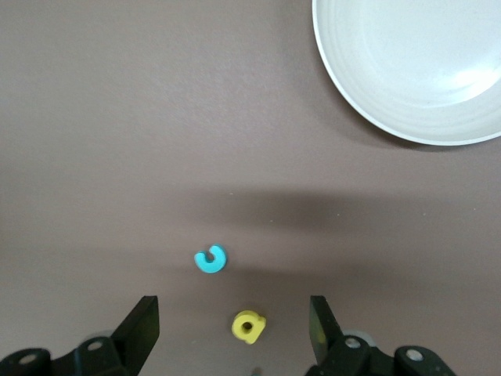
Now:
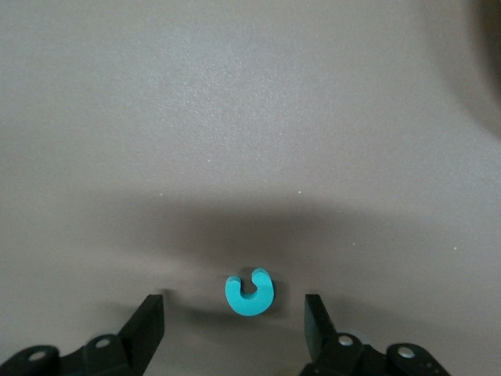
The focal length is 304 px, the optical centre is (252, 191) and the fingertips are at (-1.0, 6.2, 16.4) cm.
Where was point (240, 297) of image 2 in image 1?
[205, 262]
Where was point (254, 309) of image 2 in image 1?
[215, 268]
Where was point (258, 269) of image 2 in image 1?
[215, 244]
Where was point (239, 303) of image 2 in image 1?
[204, 265]
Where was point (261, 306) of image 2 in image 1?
[218, 266]
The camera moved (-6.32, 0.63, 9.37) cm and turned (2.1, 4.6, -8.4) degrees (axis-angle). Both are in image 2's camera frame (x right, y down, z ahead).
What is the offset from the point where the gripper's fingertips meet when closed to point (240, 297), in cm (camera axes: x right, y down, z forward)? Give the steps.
In image 1: (205, 262)
Lens distortion: small
With the camera's turn undone = (205, 262) rotated by (-2.1, -4.6, 8.4) degrees = (168, 265)
Shift in x = 168 - 240 = -72 px
Pixels from centre = 168 - 252 = -84 px
Depth = (focal length * move right - pixels from centre * move ahead) / shift = (304 * (-6.32) - (-84) * 9.37) / (-72) = (-1921.28 - (-787.08)) / (-72) = -1134.2 / (-72) = 15.8 cm
Right of the camera = (x - centre x) * depth / focal length = (240 - 252) * 15.8 / 304 = -0.6 cm
Down from the camera = (y - centre y) * depth / focal length = (297 - 191) * 15.8 / 304 = 5.5 cm
Offset = (right, down, depth) - fingertips = (-0.6, 5.5, 15.8) - (-1.0, 6.2, 16.4) = (0.4, -0.7, -0.6) cm
Between the fingers? yes
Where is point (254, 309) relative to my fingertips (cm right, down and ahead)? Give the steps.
In image 1: (215, 268)
Lens distortion: small
With the camera's turn undone = (215, 268) rotated by (-2.1, -4.6, 8.4) degrees = (178, 273)
Shift in x = 178 - 254 = -76 px
Pixels from centre = 178 - 252 = -74 px
Depth = (focal length * move right - pixels from centre * move ahead) / shift = (304 * (-6.32) - (-74) * 9.37) / (-76) = (-1921.28 - (-693.38)) / (-76) = -1227.9 / (-76) = 16.2 cm
Right of the camera = (x - centre x) * depth / focal length = (254 - 252) * 16.2 / 304 = 0.1 cm
Down from the camera = (y - centre y) * depth / focal length = (309 - 191) * 16.2 / 304 = 6.3 cm
Offset = (right, down, depth) - fingertips = (0.1, 6.3, 16.2) - (-1.0, 6.2, 16.4) = (1.1, 0.1, -0.2) cm
Between the fingers? yes
